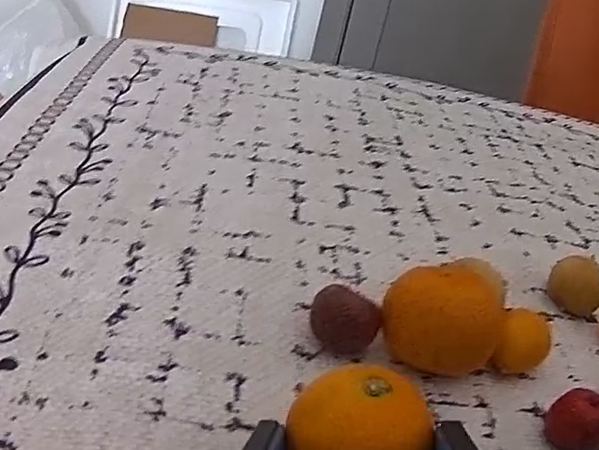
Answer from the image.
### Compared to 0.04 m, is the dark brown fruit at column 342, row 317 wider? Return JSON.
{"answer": false}

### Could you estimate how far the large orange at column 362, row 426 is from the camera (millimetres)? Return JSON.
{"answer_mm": 144}

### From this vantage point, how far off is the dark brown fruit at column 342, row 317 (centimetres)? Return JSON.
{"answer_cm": 22.6}

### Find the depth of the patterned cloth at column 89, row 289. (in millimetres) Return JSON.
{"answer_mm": 225}

